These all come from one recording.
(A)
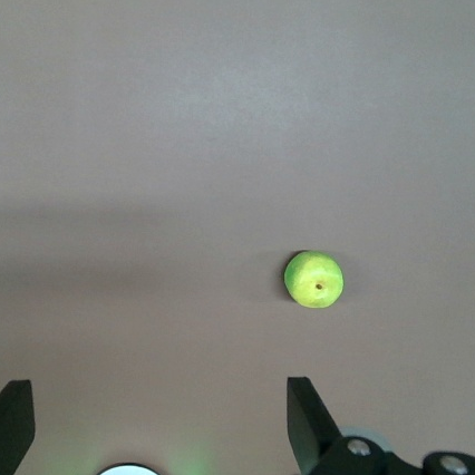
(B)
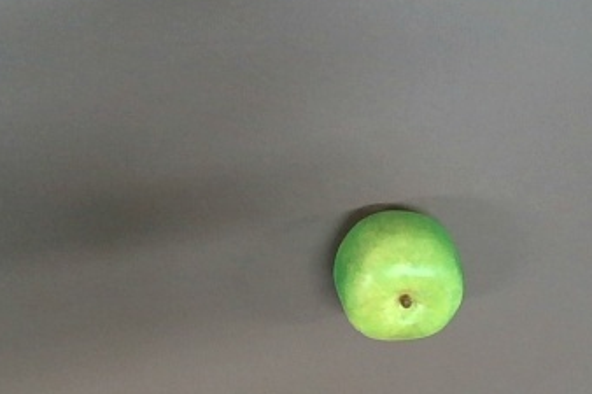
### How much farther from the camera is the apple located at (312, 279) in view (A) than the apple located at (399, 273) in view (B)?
199 mm.

